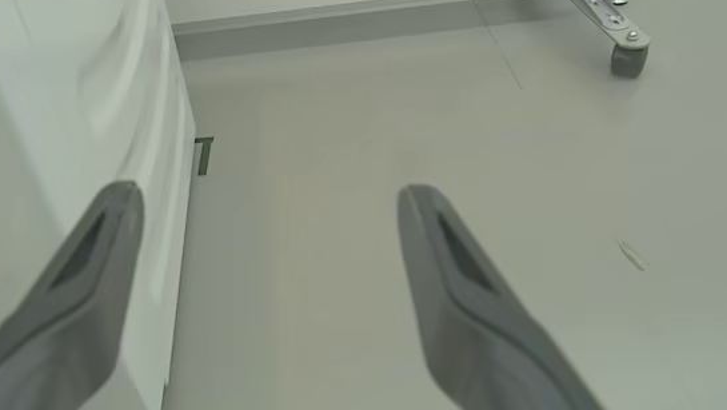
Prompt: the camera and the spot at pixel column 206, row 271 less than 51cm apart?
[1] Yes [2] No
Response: 2

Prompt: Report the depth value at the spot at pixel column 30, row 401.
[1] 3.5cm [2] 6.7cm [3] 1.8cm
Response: 2

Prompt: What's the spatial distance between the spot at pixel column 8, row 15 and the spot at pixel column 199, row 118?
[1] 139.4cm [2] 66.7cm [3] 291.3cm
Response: 2

